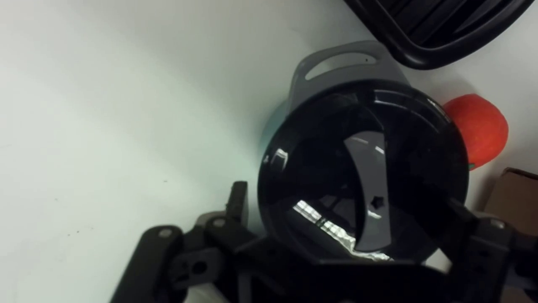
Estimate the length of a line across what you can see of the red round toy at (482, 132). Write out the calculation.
Actual size ≈ 4.7 cm
Edges: (467, 94), (493, 159)
Apparent size = √((493 - 467)² + (159 - 94)²) = 70 px
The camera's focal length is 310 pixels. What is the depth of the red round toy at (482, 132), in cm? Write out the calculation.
Depth = focal length · actual size / apparent size = 310 · 4.7 / 70 = 20.8 cm
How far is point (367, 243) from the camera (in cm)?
16.2
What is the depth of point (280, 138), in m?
0.15
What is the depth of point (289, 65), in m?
0.22
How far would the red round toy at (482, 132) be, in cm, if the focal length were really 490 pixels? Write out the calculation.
Depth = focal length · actual size / apparent size = 490 · 4.7 / 70 = 32.9 cm
